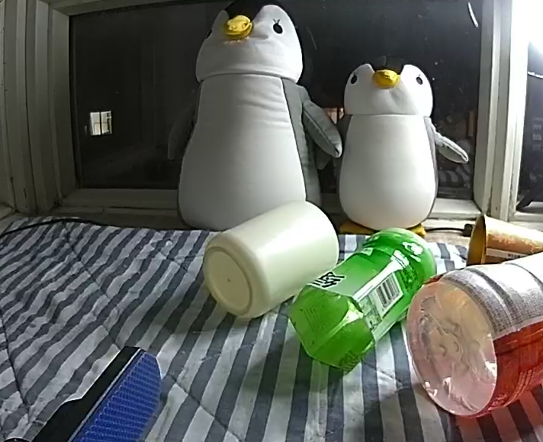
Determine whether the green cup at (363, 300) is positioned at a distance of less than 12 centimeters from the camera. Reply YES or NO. NO
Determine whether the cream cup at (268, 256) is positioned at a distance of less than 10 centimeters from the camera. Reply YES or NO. NO
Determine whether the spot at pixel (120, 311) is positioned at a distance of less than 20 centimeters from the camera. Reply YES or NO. NO
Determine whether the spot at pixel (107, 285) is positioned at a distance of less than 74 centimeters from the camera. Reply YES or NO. YES
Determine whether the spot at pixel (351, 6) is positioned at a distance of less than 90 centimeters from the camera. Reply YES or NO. YES
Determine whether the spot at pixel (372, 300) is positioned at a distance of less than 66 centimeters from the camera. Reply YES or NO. YES
